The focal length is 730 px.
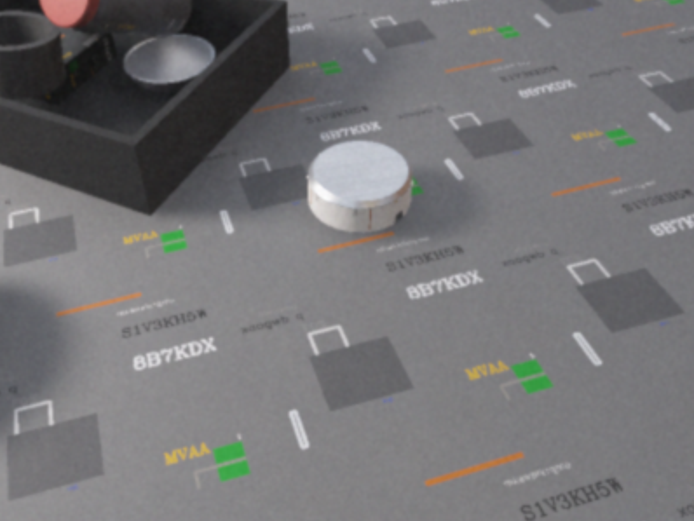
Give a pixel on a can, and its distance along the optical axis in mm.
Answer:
[360, 187], 582 mm

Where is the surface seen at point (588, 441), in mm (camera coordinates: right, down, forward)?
(148, 112, 470)

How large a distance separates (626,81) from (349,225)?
1.165 feet

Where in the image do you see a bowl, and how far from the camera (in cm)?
[168, 61], 76.2 cm

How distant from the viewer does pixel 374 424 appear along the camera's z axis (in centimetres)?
47.4

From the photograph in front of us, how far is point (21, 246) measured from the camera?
0.58 m

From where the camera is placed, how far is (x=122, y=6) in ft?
2.12

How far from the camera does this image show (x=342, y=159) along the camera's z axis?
60.6 centimetres

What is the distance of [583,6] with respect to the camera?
86.1 centimetres

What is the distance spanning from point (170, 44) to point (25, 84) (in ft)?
0.58

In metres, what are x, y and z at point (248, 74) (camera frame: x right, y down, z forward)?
(-0.095, -0.179, 0.690)

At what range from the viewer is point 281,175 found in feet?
2.12

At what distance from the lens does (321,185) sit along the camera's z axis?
583 millimetres

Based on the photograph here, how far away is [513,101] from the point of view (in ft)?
2.38
